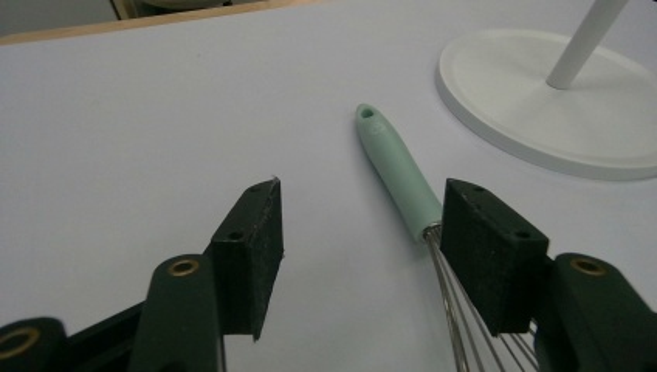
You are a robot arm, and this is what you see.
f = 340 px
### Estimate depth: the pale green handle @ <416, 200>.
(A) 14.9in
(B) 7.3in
(B) 7.3in

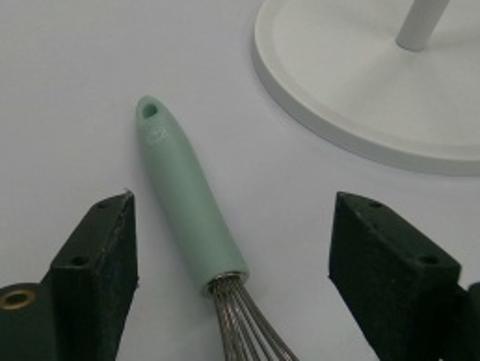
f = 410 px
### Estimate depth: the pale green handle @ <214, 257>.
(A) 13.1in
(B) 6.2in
(B) 6.2in

